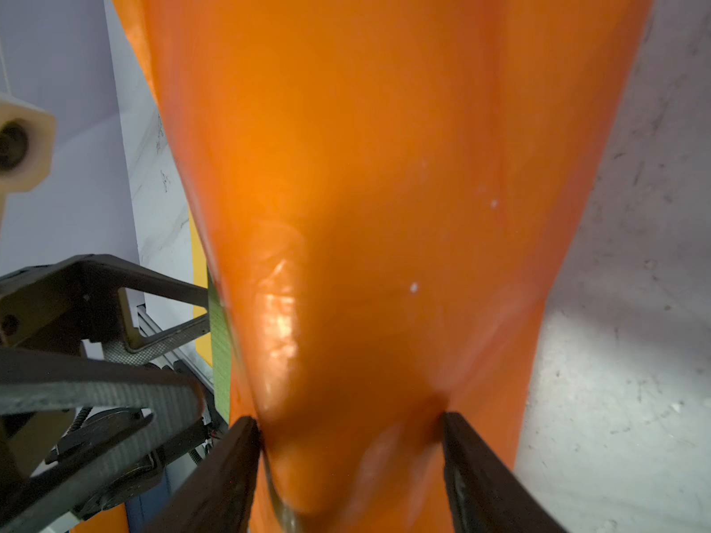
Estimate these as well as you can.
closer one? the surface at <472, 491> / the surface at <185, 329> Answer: surface at <472, 491>
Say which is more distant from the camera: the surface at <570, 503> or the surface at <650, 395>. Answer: surface at <570, 503>
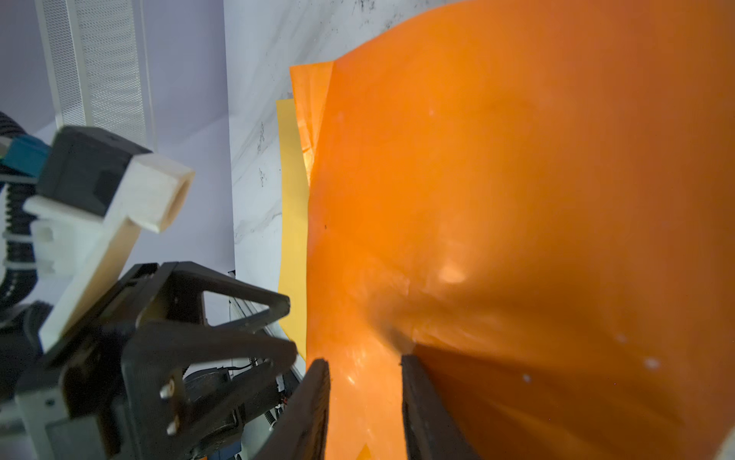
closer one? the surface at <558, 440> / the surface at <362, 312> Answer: surface at <558, 440>
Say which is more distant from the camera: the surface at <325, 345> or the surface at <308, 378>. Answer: surface at <325, 345>
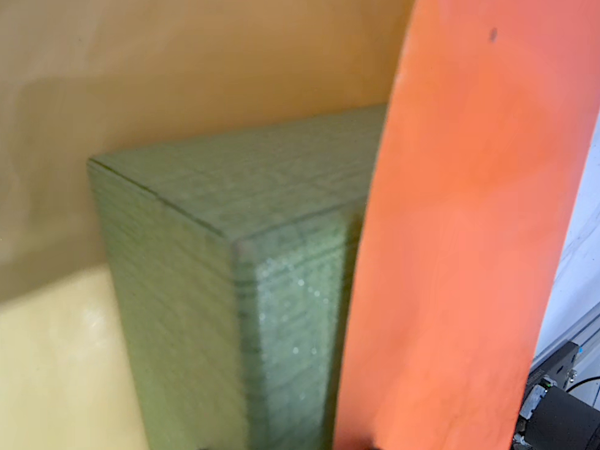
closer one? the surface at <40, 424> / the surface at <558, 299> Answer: surface at <40, 424>
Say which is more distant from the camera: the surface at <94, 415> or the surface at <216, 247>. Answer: surface at <94, 415>
